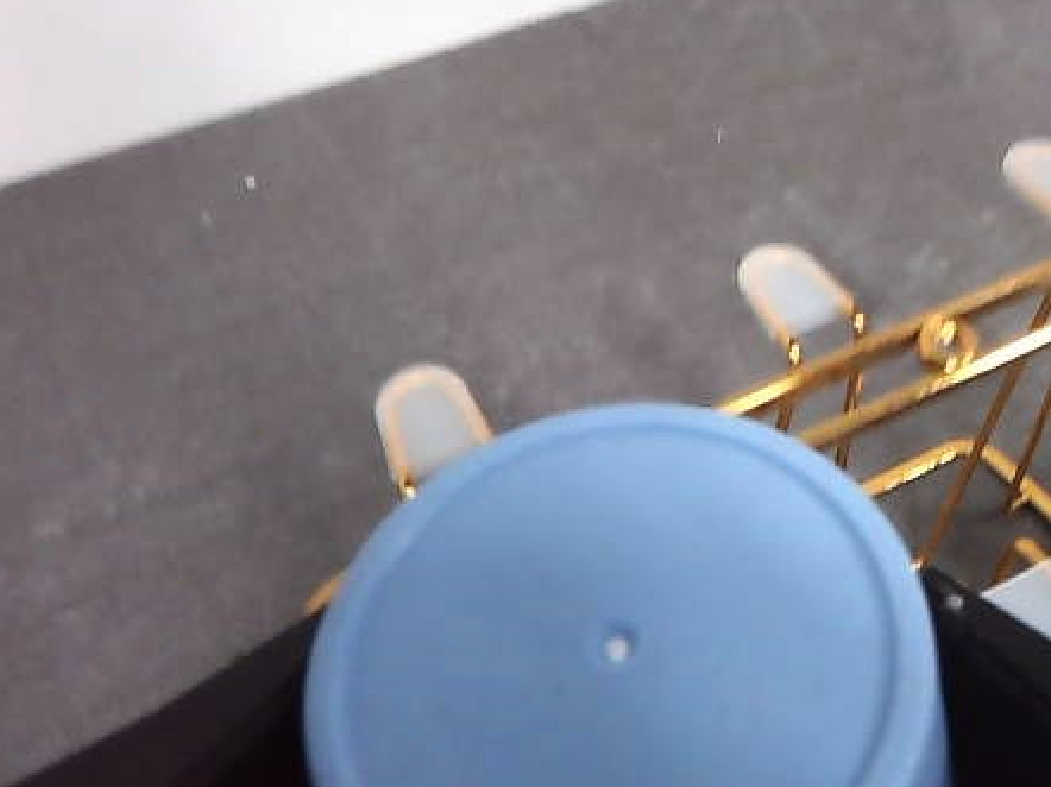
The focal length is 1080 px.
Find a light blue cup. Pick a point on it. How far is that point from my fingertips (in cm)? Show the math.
Where the fingertips would meet: pixel (652, 609), depth ≈ 13.3 cm
Light blue cup: pixel (626, 697), depth ≈ 9.1 cm
Ahead = object depth − fingertip depth = 9.1 − 13.3 = -4.2 cm
Right of the fingertips ≈ -0.2 cm
Down from the fingertips ≈ -0.1 cm
Total distance = √(ahead² + right² + down²) = √((-4.2)² + (-0.2)² + (-0.1)²) = 4.2 cm
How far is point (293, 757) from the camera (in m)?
0.101
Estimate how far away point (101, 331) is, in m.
0.452
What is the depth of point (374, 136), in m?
0.537
